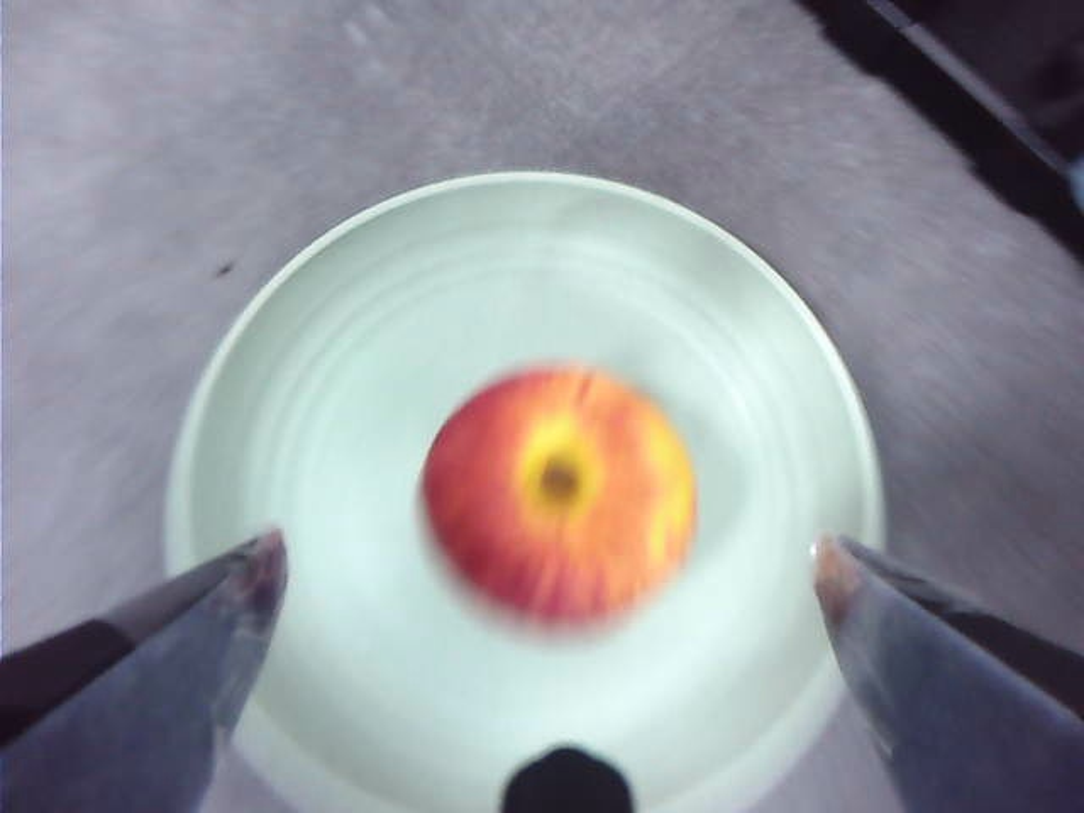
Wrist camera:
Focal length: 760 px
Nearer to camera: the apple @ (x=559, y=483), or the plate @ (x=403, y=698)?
apple
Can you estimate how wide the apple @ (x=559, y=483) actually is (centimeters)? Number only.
6.0
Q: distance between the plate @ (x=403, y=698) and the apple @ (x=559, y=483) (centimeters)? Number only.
10.6
